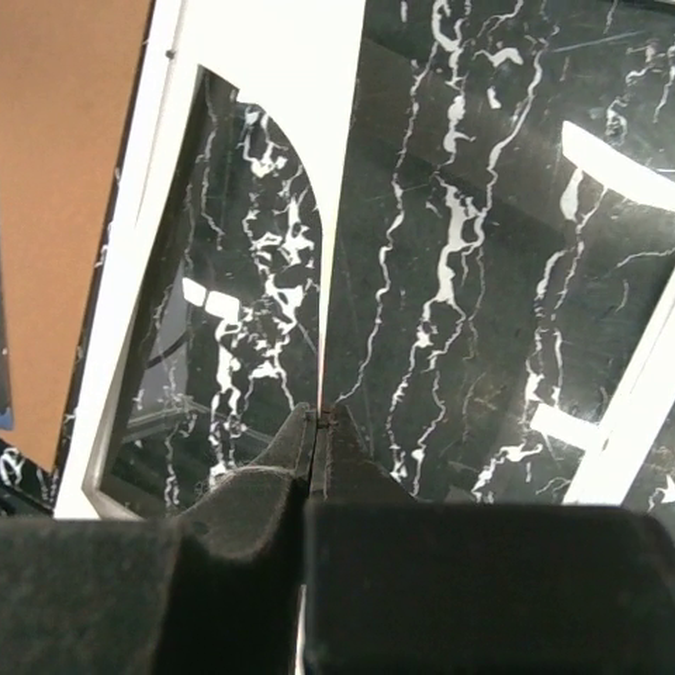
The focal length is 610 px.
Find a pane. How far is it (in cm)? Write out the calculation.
Location: (546, 123)
Endpoints: (339, 223), (672, 267)
Apparent size = √((672 - 339)² + (267 - 223)²) = 336 px
Actual size ≈ 17.7 cm
Depth = focal length · actual size / apparent size = 610 · 17.7 / 336 = 32.1 cm
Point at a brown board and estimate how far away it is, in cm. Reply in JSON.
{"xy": [62, 42], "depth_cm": 42.1}
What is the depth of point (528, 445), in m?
0.333
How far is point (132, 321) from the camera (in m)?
0.423
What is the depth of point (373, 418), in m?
0.370
